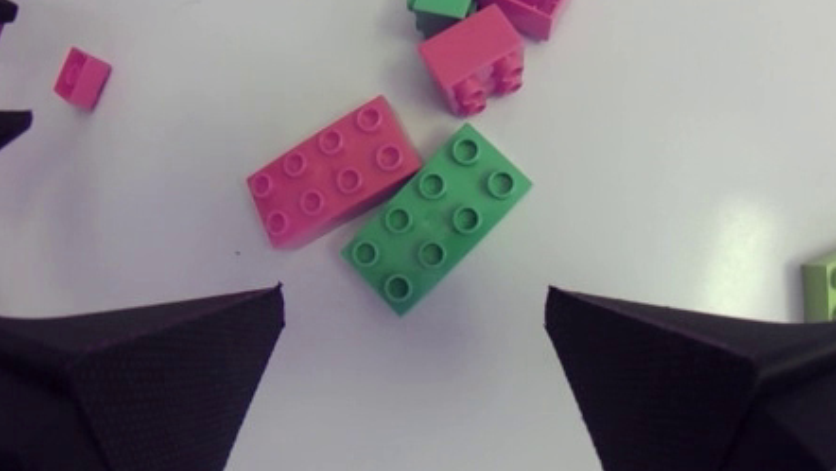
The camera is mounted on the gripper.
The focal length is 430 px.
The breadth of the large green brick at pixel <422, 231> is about 3.0 cm.
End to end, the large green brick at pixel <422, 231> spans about 6.2 cm.
